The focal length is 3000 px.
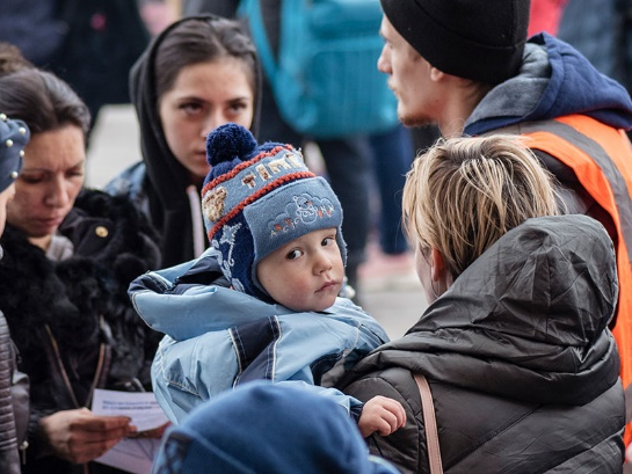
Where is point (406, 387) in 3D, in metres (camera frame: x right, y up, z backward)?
(0.14, -0.24, -4.81)

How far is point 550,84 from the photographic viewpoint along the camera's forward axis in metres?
6.41

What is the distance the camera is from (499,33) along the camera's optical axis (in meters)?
6.53

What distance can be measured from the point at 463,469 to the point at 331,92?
6.59 meters

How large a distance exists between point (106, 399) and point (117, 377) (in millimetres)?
361

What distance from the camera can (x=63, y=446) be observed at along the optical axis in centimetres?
651

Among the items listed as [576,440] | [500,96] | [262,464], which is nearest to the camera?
[262,464]

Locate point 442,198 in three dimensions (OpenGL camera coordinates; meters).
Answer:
(0.22, 0.07, -5.26)

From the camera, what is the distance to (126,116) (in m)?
22.5

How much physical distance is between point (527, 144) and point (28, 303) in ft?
4.22

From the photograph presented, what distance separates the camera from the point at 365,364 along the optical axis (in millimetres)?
4986

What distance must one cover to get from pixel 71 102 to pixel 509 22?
125 centimetres

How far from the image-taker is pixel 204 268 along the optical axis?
5677mm

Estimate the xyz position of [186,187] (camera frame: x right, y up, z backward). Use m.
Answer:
(-0.34, 0.13, -7.78)

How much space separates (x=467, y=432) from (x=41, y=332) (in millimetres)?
2153

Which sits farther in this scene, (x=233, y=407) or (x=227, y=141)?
(x=227, y=141)

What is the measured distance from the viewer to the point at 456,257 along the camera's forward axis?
527cm

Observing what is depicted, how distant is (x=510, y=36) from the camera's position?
656cm

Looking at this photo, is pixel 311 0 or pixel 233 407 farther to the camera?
pixel 311 0

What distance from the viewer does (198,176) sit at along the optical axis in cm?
779

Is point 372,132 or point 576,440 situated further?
point 372,132

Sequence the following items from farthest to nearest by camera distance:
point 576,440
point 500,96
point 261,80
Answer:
point 261,80 → point 500,96 → point 576,440

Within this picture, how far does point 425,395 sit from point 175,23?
11.1 ft
